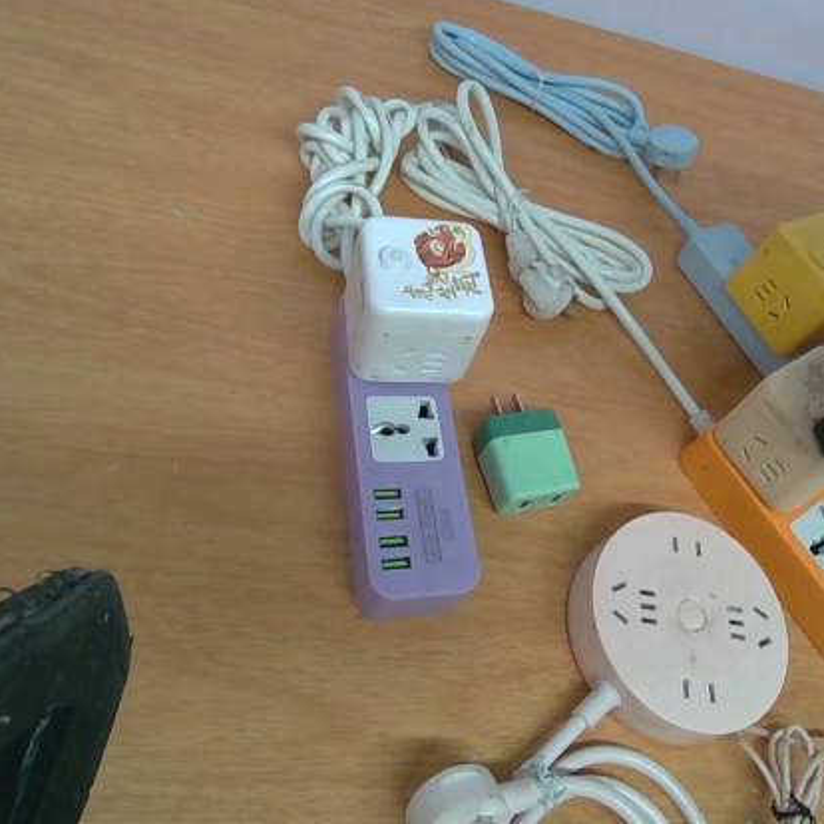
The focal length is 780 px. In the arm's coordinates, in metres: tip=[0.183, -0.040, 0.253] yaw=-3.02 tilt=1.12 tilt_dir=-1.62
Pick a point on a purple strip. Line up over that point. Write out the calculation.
Purple strip: at (401, 488)
Where the gripper would land: (271, 813)
Offset right in the image ≈ 0.033 m
Offset up in the image ≈ 0.124 m
Image right, in the arm's axes = (cos(yaw), sin(yaw)) = (cos(-3.02), sin(-3.02)) = (-0.993, -0.121)
Image up, in the arm's axes = (-sin(yaw), cos(yaw)) = (0.121, -0.993)
Move = offset right × image right + offset up × image up = 0.033 × (-0.993, -0.121) + 0.124 × (0.121, -0.993) = (-0.018, -0.127) m
New position = tip + move = (0.183, -0.040) + (-0.018, -0.127) = (0.165, -0.167) m
Length of the move = √((-0.018)² + (-0.127)²) = 0.128 m
Lined up before moving (within 0.02 m)? 0.128 ≥ 0.02, so no
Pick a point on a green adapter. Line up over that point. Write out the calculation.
Green adapter: at (528, 458)
Where the gripper would land: (271, 813)
Offset right in the image ≈ 0.095 m
Offset up in the image ≈ 0.152 m
Image right, in the arm's axes = (cos(yaw), sin(yaw)) = (cos(-3.02), sin(-3.02)) = (-0.993, -0.121)
Image up, in the arm's axes = (-sin(yaw), cos(yaw)) = (0.121, -0.993)
Move = offset right × image right + offset up × image up = 0.095 × (-0.993, -0.121) + 0.152 × (0.121, -0.993) = (-0.076, -0.162) m
New position = tip + move = (0.183, -0.040) + (-0.076, -0.162) = (0.107, -0.202) m
Length of the move = √((-0.076)² + (-0.162)²) = 0.179 m
Lined up before moving (within 0.02 m)? 0.179 ≥ 0.02, so no
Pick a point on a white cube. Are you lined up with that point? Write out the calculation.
White cube: at (420, 295)
Where the gripper would land: (271, 813)
Offset right in the image ≈ 0.022 m
Offset up in the image ≈ 0.184 m
Image right, in the arm's axes = (cos(yaw), sin(yaw)) = (cos(-3.02), sin(-3.02)) = (-0.993, -0.121)
Image up, in the arm's axes = (-sin(yaw), cos(yaw)) = (0.121, -0.993)
Move = offset right × image right + offset up × image up = 0.022 × (-0.993, -0.121) + 0.184 × (0.121, -0.993) = (0.000, -0.185) m
New position = tip + move = (0.183, -0.040) + (0.000, -0.185) = (0.183, -0.225) m
Length of the move = √(0.000² + (-0.185)²) = 0.185 m
Lined up (within 0.02 m)? 0.185 ≥ 0.02, so no
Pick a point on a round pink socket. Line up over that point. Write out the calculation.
Round pink socket: at (679, 621)
Where the gripper would land: (271, 813)
Offset right in the image ≈ 0.166 m
Offset up in the image ≈ 0.079 m
Image right, in the arm's axes = (cos(yaw), sin(yaw)) = (cos(-3.02), sin(-3.02)) = (-0.993, -0.121)
Image up, in the arm's axes = (-sin(yaw), cos(yaw)) = (0.121, -0.993)
Move = offset right × image right + offset up × image up = 0.166 × (-0.993, -0.121) + 0.079 × (0.121, -0.993) = (-0.155, -0.099) m
New position = tip + move = (0.183, -0.040) + (-0.155, -0.099) = (0.028, -0.139) m
Length of the move = √((-0.155)² + (-0.099)²) = 0.184 m
Lined up before moving (within 0.02 m)? 0.184 ≥ 0.02, so no
